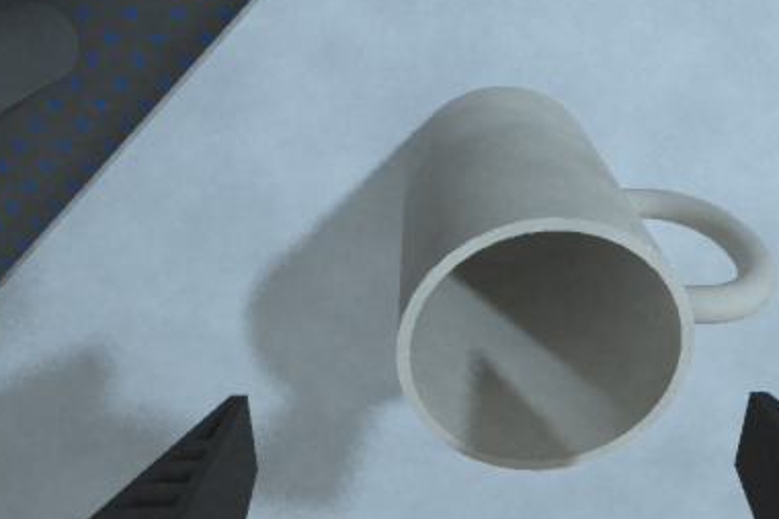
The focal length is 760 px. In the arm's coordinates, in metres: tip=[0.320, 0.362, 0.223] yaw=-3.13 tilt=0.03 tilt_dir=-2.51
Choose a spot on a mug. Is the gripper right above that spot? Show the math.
Mug: pixel (552, 302)
Where the gripper would land: (460, 158)
Offset right in the picture: about 0.030 m
Offset up in the picture: about -0.038 m
Picture right, in the arm's axes = (cos(yaw), sin(yaw)) = (cos(-3.13), sin(-3.13)) = (-1.000, -0.012)
Picture up, in the arm's axes = (-sin(yaw), cos(yaw)) = (0.012, -1.000)
Move = offset right * picture right + offset up * picture up = 0.030 * (-1.000, -0.012) + (-0.038) * (0.012, -1.000) = (-0.030, 0.038) m
Goal = tip + move = (0.320, 0.362) + (-0.030, 0.038) = (0.290, 0.400) m
Length of the move = sqrt((-0.030)^2 + 0.038^2) = 0.048 m
Lined up (within 0.02 m)? 0.048 >= 0.02, so no
